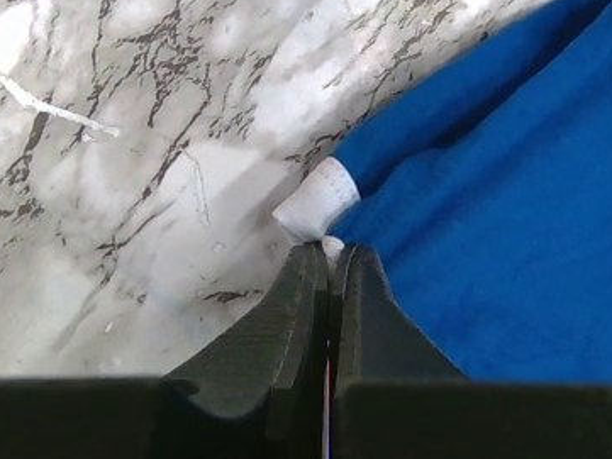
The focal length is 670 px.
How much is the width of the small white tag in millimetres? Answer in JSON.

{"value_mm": 12}

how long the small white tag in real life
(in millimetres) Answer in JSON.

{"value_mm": 20}

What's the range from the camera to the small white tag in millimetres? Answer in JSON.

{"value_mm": 152}

